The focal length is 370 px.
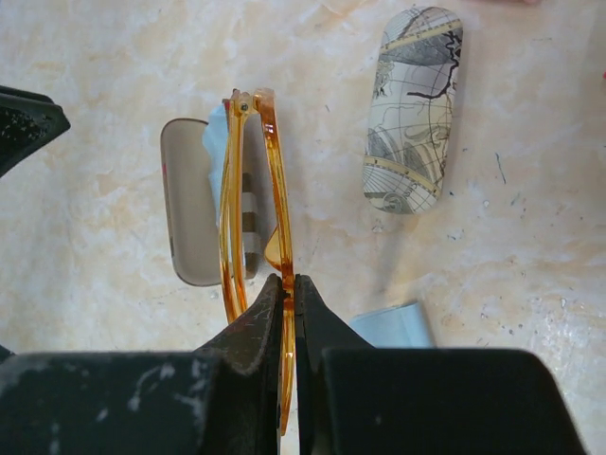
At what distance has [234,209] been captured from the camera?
134 millimetres

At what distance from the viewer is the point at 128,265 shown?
1.348 ft

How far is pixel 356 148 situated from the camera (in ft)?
1.05

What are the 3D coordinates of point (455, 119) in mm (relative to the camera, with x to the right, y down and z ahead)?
(121, -87, 291)

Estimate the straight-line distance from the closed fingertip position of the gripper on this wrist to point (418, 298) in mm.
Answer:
173

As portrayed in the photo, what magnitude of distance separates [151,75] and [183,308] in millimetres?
268

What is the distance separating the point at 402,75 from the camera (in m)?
0.27

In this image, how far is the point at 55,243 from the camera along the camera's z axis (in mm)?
462

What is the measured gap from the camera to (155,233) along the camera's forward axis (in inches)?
15.73

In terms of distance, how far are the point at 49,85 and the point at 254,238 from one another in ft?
1.36

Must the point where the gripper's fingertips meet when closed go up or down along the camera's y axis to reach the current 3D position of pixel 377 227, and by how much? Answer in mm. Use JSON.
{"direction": "up", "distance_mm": 22}

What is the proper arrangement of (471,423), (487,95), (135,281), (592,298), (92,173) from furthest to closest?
(92,173), (135,281), (487,95), (592,298), (471,423)

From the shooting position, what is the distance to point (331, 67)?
33.7 centimetres

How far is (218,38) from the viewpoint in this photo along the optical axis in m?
0.39

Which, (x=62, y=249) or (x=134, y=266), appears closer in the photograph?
(x=134, y=266)

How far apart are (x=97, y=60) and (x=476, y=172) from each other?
466 millimetres

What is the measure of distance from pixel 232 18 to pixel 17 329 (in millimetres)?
466

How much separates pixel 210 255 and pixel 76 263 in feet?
0.71

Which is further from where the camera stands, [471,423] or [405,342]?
[405,342]

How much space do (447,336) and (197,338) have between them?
23.2 centimetres

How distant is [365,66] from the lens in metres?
0.33

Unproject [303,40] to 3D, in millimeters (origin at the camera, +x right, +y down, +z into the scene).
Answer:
(1, -181, 351)

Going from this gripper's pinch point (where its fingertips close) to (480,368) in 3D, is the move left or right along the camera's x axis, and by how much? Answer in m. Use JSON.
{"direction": "right", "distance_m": 0.020}

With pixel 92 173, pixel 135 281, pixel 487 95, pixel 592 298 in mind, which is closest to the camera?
pixel 592 298

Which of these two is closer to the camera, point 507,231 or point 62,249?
point 507,231

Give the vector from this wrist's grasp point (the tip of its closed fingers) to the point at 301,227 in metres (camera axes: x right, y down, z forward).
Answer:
(0.003, -0.022, 0.185)

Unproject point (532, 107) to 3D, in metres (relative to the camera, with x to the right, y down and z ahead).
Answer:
(0.170, -0.091, 0.271)
